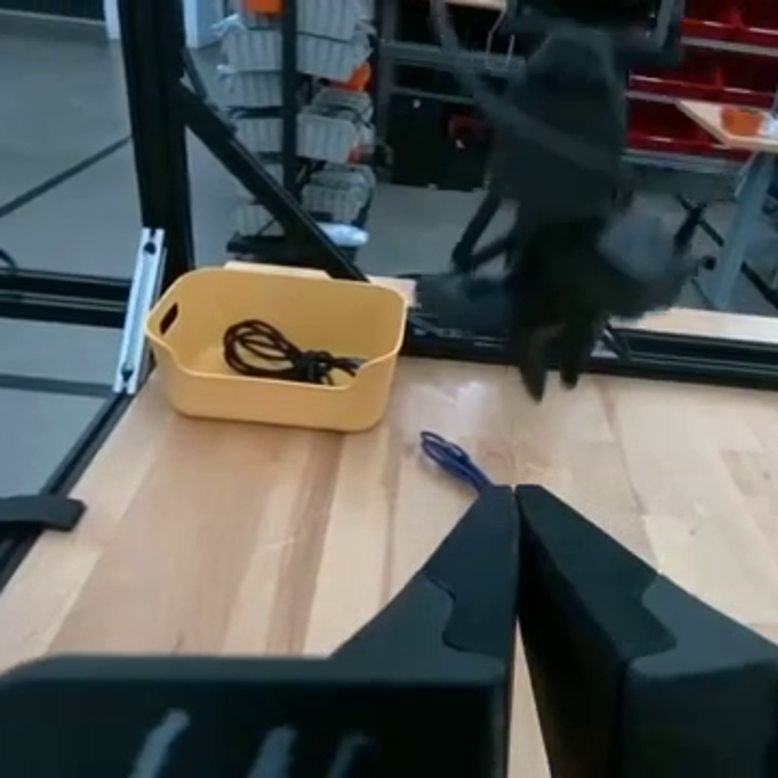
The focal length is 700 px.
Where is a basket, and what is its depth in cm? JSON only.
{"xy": [340, 316], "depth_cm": 62.2}
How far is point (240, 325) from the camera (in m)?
0.603
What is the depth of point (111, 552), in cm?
43.9
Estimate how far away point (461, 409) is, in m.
0.616
